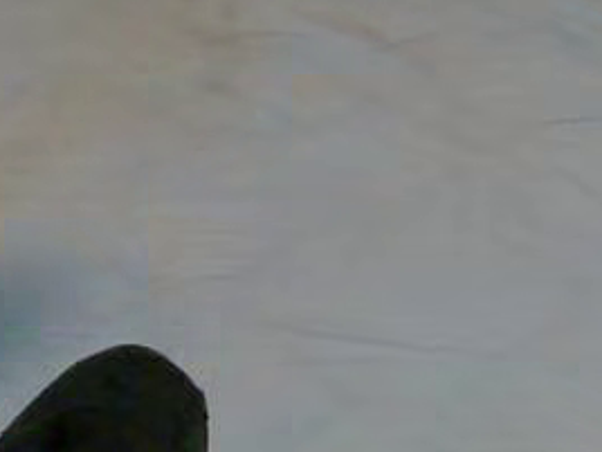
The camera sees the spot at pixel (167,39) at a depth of 645 mm.
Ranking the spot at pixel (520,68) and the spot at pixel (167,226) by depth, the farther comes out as the spot at pixel (520,68).
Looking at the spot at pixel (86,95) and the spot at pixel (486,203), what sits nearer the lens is the spot at pixel (486,203).
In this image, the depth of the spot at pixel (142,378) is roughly 98 mm.
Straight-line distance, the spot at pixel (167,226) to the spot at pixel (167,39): 231 mm.
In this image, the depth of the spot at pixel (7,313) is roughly 406 mm.
